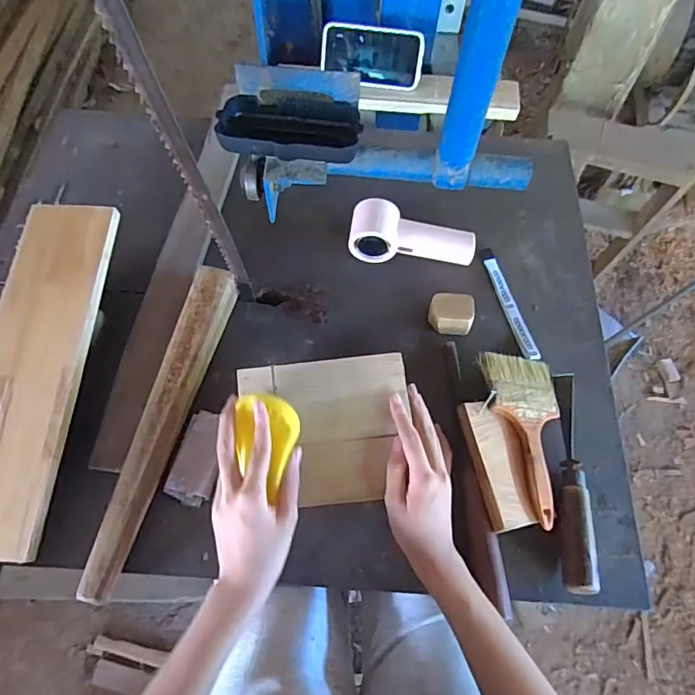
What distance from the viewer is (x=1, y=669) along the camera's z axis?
107.6 cm

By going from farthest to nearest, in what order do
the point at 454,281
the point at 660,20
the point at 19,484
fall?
the point at 660,20 → the point at 454,281 → the point at 19,484

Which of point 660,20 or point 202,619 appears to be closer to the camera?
point 202,619

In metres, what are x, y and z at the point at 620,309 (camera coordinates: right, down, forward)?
(0.877, -0.121, 1.574)

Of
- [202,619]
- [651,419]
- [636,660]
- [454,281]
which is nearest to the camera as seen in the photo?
[202,619]

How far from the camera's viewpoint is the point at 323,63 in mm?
781

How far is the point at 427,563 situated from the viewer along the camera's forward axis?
454 millimetres

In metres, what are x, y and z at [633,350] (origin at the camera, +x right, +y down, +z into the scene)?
(0.858, 0.010, 1.473)

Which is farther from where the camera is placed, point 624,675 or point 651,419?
point 651,419

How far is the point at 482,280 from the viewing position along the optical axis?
650mm

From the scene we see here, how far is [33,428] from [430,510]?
1.301 feet

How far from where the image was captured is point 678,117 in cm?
132.2

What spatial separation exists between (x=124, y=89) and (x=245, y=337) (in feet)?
5.94

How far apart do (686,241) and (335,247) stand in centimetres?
156.9

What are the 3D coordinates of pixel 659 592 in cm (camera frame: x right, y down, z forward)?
(76.5, 60.0, 120.3)

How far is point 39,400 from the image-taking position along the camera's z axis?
498mm

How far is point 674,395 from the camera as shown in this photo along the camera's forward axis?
144.3 cm

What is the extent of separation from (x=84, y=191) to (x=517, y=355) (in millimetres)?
642

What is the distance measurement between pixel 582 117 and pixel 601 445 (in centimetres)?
87.0

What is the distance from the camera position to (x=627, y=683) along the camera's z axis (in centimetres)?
111.0

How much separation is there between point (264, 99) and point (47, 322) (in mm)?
343

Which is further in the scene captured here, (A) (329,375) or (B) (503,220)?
(B) (503,220)

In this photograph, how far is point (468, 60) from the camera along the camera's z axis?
0.33m
